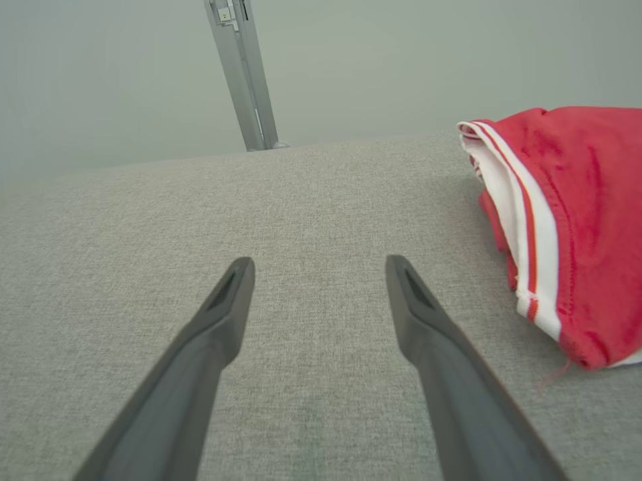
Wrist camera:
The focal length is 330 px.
What distance is the red garment seen at column 628, row 228 from the camera at (centimetres)?

14.9 cm

Given pixel column 194, row 358 and pixel column 332, row 32, return the one farther from the camera.

pixel column 332, row 32

From this vantage point, how far off is pixel column 298, row 272 (centimetres)?

21.2 cm

